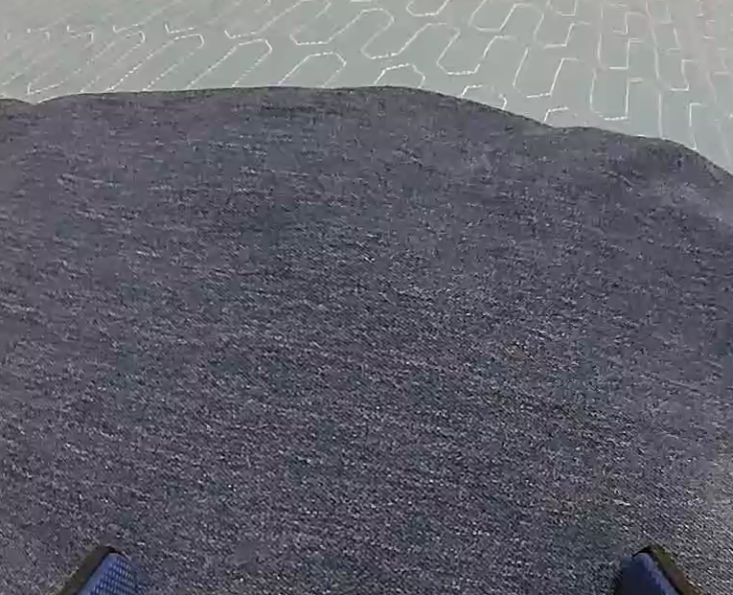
does pixel (279, 19) sit further than 60 cm away from the lens
Answer in JSON.

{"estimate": false}

Pixel (601, 417) or pixel (208, 99): which one is nearer the camera? Answer in JSON.

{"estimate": "pixel (601, 417)"}

what's the real distance pixel (601, 417) to pixel (208, 99)
(in centimetres) Answer in JSON.

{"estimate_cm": 19.2}

Determine whether pixel (608, 81) or pixel (474, 124) is closer to the camera. Answer in JSON.

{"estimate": "pixel (474, 124)"}

